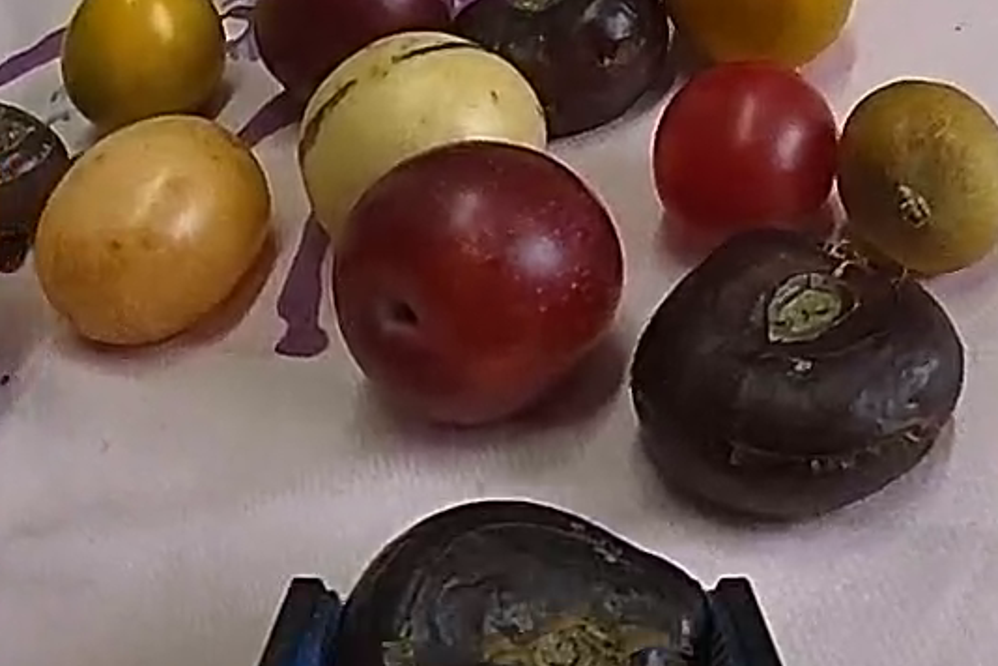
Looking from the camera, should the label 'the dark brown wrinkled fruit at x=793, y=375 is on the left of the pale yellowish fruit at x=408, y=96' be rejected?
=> Yes.
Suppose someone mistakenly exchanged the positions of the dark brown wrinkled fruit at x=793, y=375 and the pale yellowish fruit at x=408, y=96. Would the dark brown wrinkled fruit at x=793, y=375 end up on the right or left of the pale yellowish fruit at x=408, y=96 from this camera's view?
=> Left.
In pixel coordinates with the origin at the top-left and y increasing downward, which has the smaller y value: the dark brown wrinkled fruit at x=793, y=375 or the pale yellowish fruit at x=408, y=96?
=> The pale yellowish fruit.
